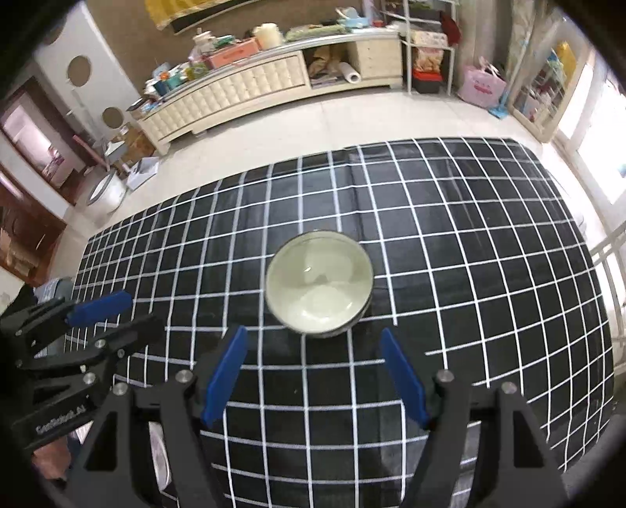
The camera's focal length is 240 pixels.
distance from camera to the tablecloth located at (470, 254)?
That's 25.1 centimetres.
